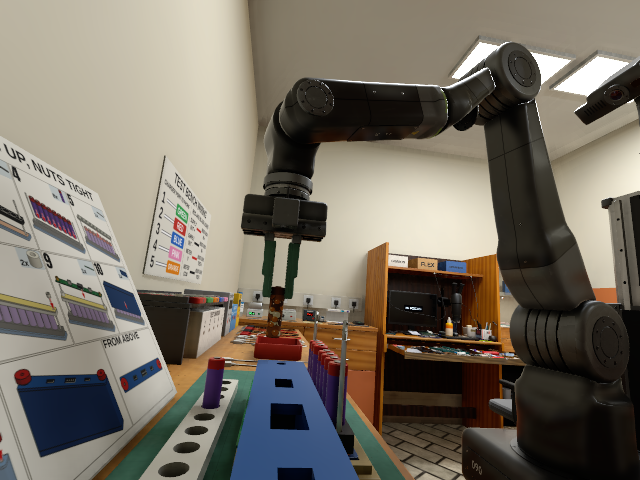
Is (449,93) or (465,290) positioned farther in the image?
(465,290)

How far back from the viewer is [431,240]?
3047mm

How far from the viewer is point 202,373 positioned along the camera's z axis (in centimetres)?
55.1

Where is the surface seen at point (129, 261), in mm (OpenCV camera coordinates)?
(-406, 46, 673)

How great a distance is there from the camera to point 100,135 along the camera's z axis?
20.60 inches

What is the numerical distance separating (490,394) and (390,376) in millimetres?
770

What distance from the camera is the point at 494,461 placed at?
0.49 meters

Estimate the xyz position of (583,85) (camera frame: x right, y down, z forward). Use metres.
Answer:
(1.768, -1.037, 2.119)

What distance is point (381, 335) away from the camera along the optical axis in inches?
91.85

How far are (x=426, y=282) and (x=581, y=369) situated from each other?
2.58m

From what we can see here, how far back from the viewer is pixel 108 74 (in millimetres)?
528

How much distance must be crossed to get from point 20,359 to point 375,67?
2.38 meters

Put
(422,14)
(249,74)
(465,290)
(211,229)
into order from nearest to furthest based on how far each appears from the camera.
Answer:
(211,229) → (422,14) → (249,74) → (465,290)

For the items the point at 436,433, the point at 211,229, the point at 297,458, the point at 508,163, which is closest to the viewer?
the point at 297,458

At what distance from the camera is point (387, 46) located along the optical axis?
6.468ft

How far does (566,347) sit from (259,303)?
2.18 meters

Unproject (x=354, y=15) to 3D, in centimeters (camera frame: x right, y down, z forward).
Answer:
(19.4, -126.4, 177.8)

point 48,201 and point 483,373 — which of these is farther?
point 483,373

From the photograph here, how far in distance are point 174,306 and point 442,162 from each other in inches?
124.26

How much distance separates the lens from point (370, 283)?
8.975ft

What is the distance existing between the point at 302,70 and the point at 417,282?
6.634ft

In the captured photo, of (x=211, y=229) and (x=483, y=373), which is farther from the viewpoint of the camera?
(x=483, y=373)

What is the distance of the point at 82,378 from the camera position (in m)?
0.26
